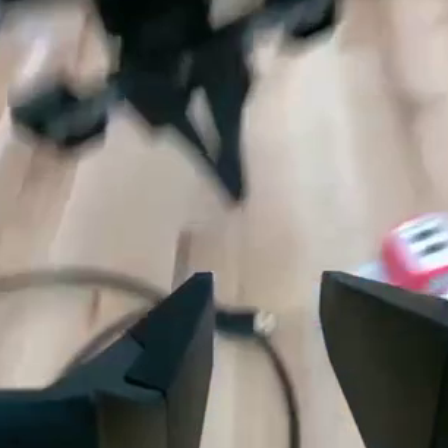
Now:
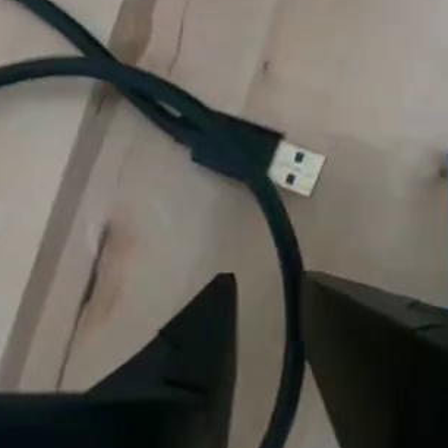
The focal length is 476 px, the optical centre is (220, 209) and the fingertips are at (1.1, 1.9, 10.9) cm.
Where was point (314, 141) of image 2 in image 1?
[273, 310]
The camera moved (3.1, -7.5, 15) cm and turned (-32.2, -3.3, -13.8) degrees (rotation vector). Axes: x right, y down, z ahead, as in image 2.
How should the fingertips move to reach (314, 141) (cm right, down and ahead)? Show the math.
Match in image 1: (273, 310)
Lens distortion: small
With the camera's turn undone = (273, 310) rotated by (32.2, 3.3, 13.8) degrees = (311, 50)
Parallax in y = 50 - 141 = -91 px
Pixels from centre = 50 - 209 = -159 px
Depth = (focal length · move down - pixels from centre · move ahead) / parallax = (476 · (-7.5) - (-159) · 15) / (-91) = (-3570 - (-2385)) / (-91) = -1185 / (-91) = 13.0 cm
Right of the camera = (x - centre x) · depth / focal length = (314 - 220) · 13.0 / 476 = 2.6 cm
Down from the camera = (y - centre y) · depth / focal length = (141 - 209) · 13.0 / 476 = -1.9 cm
Offset = (right, down, depth) - fingertips = (2.6, -1.9, 13.0) - (1.1, 1.9, 10.9) = (1.5, -3.8, 2.1) cm
Would closing now pinch that exact spot? no
